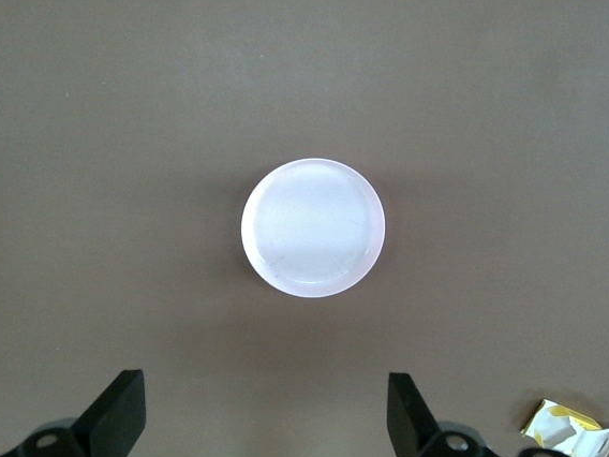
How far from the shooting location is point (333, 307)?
0.58 meters

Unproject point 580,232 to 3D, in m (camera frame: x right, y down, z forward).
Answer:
(0.378, 0.005, 0.570)

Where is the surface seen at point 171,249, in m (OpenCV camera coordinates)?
(-0.179, 0.028, 0.552)

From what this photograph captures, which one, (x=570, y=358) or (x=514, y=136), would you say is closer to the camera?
(x=514, y=136)

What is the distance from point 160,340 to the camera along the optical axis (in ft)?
1.92

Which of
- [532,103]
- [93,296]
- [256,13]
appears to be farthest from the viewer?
[93,296]

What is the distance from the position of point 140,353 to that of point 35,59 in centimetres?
40.4

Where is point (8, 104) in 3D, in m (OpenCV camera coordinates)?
(-0.363, -0.152, 0.498)

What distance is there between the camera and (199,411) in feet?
2.02

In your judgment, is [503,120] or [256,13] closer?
[256,13]

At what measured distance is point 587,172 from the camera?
550mm

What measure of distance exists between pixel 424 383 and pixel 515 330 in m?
0.15

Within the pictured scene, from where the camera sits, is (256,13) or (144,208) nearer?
(256,13)

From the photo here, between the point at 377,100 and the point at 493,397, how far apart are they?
476 mm

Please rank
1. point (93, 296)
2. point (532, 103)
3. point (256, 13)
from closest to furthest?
point (256, 13)
point (532, 103)
point (93, 296)

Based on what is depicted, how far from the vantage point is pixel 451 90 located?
0.52 metres

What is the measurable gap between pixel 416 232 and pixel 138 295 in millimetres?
389

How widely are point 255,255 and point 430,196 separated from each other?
9.57 inches

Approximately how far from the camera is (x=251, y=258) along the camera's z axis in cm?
54.2

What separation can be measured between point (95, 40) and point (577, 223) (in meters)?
0.66

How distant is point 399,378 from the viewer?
5.46 inches

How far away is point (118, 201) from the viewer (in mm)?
533

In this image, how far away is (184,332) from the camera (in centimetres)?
58.3
